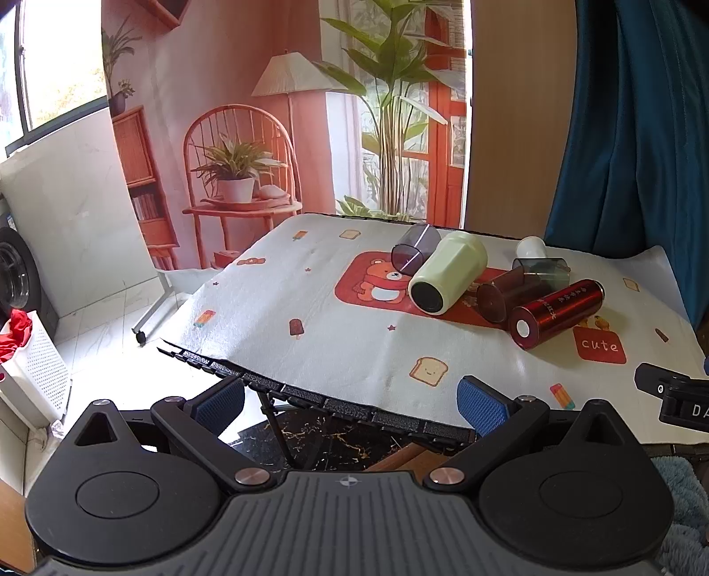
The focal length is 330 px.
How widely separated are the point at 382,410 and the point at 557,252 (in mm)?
546

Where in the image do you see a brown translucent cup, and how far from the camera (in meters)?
[505,295], 0.422 meters

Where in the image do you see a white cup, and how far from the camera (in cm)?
[532,247], 53.5 cm

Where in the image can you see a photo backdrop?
[248, 111]

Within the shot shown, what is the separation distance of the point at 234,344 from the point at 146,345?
993 mm

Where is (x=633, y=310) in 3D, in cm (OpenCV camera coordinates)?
(52.7, 1.9, 44.5)

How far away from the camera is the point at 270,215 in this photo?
40.30 inches

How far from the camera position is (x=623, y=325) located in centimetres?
41.9

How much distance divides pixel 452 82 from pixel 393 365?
2.397ft

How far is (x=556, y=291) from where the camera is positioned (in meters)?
0.453

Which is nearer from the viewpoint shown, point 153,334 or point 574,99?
point 574,99

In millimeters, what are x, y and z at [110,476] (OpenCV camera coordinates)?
(-51, 37, 49)

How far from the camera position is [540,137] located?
24.00 inches

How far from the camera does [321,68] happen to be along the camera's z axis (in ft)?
2.354

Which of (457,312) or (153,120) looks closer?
(457,312)

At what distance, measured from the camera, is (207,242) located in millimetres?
1136

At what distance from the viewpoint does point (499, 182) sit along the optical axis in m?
0.777

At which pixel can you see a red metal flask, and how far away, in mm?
(556,313), 387 mm

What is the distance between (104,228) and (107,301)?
0.404 m

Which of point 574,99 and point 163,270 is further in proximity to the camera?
point 163,270

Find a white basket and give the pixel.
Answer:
[31, 368]

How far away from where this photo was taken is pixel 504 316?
427mm

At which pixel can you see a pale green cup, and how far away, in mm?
(448, 273), 455 mm
